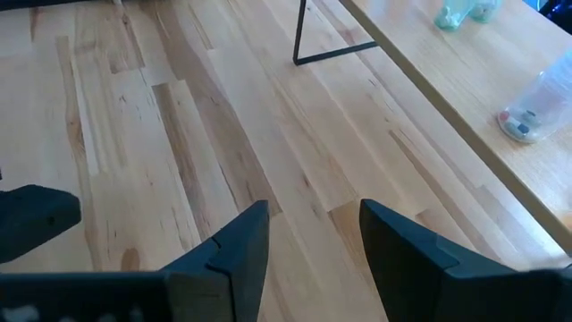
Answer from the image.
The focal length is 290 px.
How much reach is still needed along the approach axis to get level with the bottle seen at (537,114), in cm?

9.3

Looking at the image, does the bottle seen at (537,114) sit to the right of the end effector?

Yes

